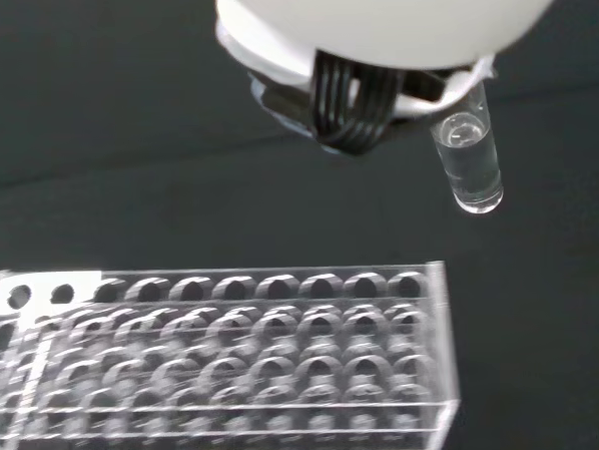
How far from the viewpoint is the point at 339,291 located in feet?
1.341

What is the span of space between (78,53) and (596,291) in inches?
19.25

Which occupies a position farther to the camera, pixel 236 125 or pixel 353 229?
pixel 236 125

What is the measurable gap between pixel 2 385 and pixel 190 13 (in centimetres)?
40.2

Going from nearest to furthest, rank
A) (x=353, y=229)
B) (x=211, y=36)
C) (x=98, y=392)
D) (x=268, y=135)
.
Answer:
(x=98, y=392) < (x=353, y=229) < (x=268, y=135) < (x=211, y=36)

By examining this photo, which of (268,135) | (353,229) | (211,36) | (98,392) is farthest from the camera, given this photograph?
(211,36)

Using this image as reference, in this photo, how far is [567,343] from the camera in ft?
1.235

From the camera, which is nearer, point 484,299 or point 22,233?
point 484,299

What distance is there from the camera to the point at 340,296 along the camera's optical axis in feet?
1.333

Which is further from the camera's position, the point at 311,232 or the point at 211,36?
the point at 211,36

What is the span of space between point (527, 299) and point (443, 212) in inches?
3.36

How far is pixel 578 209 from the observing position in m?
0.435

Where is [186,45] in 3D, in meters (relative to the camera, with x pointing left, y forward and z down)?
(0.107, 0.588, -0.172)

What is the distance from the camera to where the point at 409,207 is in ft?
1.474

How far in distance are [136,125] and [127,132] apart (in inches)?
0.41

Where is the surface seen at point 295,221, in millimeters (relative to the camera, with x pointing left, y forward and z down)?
(3, 450, -2)

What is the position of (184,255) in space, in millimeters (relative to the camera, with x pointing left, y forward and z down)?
(81, 437, 21)

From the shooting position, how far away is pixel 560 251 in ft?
1.366

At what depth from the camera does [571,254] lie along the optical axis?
1.358 ft

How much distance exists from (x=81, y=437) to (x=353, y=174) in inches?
10.19

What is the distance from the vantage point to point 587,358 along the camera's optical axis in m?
0.370

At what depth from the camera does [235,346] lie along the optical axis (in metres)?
0.390

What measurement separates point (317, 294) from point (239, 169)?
0.132 meters
